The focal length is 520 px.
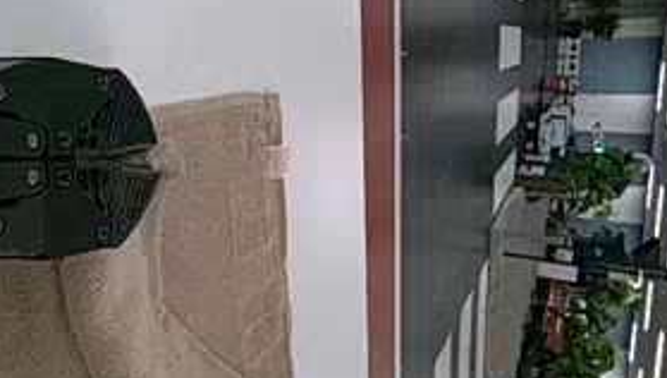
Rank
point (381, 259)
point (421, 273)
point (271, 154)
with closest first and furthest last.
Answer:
1. point (271, 154)
2. point (381, 259)
3. point (421, 273)

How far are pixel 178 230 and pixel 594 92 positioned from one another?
13.507 metres

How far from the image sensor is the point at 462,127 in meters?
4.730

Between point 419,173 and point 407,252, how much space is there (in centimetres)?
56.2

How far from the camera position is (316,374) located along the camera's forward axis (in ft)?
1.813

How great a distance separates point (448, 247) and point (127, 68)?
4.555 metres

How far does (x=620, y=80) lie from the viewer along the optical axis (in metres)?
11.873

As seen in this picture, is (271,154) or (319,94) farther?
(319,94)

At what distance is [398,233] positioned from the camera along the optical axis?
3.386m

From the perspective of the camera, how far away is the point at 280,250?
0.437 metres

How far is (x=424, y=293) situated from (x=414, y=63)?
1775 mm

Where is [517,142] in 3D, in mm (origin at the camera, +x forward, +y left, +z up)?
(8444, -3000, 767)

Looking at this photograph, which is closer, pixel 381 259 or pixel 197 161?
pixel 197 161

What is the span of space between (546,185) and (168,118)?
878.0cm

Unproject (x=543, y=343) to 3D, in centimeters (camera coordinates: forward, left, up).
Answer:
(1074.6, -427.9, -313.1)

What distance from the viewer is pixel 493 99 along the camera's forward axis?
602.3 cm

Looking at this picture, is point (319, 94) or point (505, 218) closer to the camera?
point (319, 94)

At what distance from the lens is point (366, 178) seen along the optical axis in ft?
9.264

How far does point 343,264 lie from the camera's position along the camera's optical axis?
589 mm

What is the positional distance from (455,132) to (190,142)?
14.233 feet

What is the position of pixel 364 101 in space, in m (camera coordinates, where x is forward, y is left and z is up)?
(2.697, -0.162, 0.459)

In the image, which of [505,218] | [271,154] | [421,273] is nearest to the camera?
[271,154]

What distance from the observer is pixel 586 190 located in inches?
333.24
